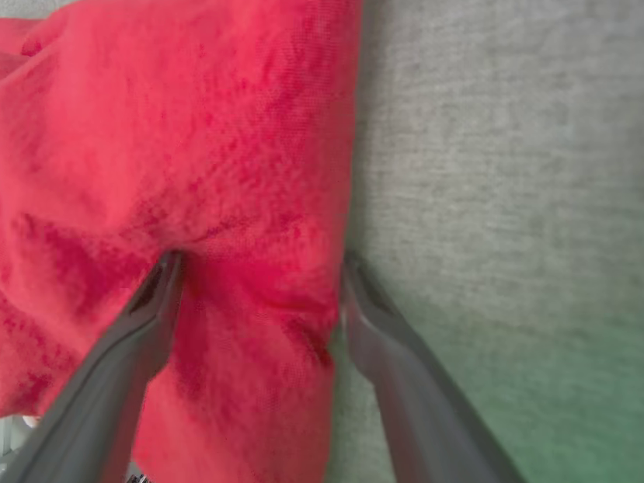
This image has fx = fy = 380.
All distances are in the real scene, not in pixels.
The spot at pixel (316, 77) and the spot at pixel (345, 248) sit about 0.041 m from each other.
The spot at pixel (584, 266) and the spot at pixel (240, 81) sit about 0.077 m from each other.
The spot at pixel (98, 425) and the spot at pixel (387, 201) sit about 0.074 m from each other.
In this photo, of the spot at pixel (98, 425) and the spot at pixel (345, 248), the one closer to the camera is the spot at pixel (98, 425).
